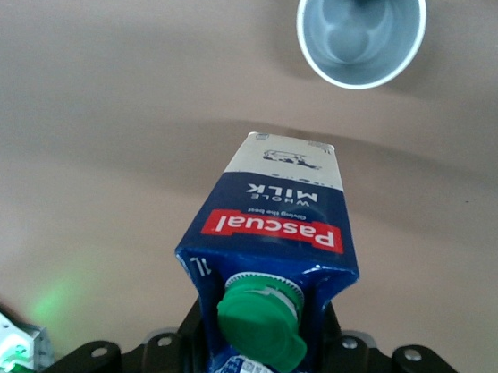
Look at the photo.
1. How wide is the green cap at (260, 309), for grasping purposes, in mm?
approximately 28 mm
